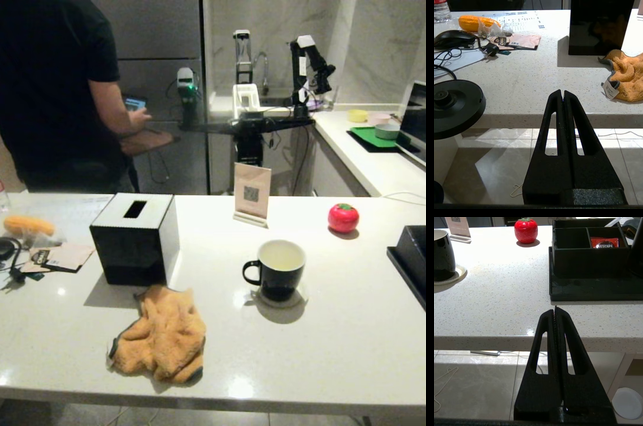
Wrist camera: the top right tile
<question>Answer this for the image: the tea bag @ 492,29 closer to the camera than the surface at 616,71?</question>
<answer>No</answer>
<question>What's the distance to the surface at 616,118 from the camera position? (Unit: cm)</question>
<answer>30 centimeters</answer>
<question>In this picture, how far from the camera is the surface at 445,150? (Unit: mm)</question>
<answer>1116 millimeters</answer>
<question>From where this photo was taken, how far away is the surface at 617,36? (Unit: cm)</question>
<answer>43 centimeters</answer>
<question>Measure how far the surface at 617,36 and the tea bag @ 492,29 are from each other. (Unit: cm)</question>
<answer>33 centimeters</answer>
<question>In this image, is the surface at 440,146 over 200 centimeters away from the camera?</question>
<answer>No</answer>
